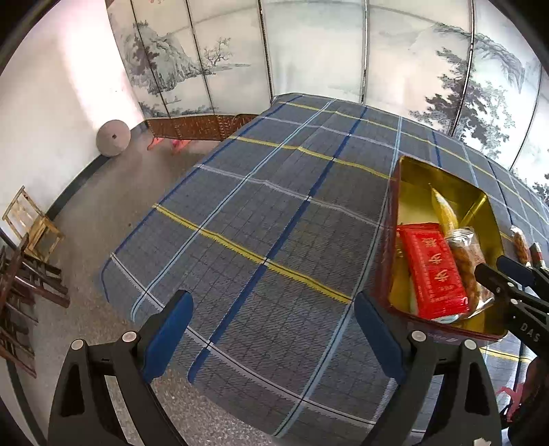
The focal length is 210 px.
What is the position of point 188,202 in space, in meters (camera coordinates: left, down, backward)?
(0.129, -0.048, -0.302)

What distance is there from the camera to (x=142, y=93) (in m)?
1.315

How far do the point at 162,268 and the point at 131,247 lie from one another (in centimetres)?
7.5

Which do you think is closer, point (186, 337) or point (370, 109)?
point (186, 337)

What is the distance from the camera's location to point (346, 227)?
25.0cm

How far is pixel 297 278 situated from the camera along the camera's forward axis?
21.7 centimetres

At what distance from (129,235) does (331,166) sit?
34.2cm

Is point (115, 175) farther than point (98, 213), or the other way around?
point (115, 175)

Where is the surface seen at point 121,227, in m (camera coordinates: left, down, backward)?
(1.063, -0.038, -1.202)

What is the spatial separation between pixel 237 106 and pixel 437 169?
1279 mm

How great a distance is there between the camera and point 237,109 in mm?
1193

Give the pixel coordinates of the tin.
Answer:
(398, 212)

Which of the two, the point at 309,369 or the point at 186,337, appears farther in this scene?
the point at 186,337

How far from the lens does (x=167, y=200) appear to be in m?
0.311

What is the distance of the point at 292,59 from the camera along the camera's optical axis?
0.793 metres

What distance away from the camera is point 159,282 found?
0.735ft

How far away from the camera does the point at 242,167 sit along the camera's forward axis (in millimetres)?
341
